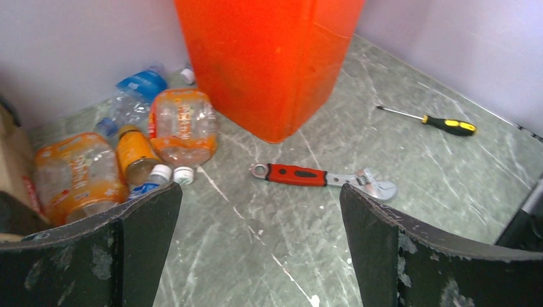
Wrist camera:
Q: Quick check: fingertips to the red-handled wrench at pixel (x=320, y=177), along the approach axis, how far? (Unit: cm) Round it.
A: roughly 20 centimetres
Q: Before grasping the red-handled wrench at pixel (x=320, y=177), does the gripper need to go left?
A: no
